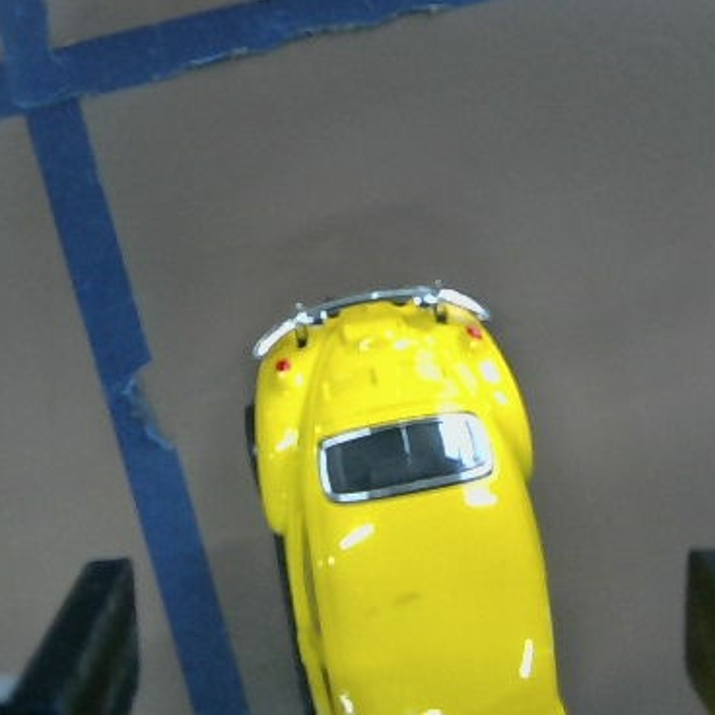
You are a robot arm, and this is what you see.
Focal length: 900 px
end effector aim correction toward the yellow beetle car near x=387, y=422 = left: 0 centimeters; up: 3 centimeters
